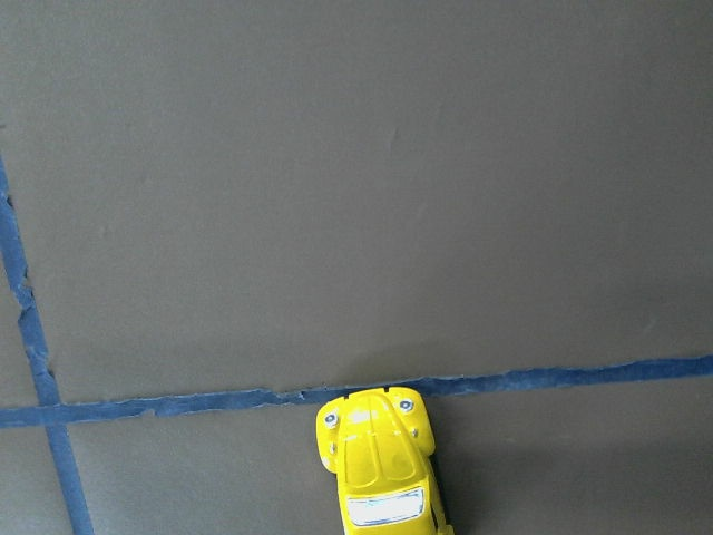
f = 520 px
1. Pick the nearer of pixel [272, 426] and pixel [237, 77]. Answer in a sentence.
Pixel [237, 77] is nearer.
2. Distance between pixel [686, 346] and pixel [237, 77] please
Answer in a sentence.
That's roughly 216 millimetres.
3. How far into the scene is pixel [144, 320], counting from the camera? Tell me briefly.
226 millimetres, roughly.
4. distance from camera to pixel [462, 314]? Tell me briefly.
Roughly 220 millimetres.
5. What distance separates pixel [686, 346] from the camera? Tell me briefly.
220 millimetres.
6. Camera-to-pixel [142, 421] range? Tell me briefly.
Maybe 237 millimetres.
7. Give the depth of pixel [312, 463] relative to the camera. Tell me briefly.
238 millimetres, roughly.
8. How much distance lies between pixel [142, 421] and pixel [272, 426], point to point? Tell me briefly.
Estimated: 60 millimetres.
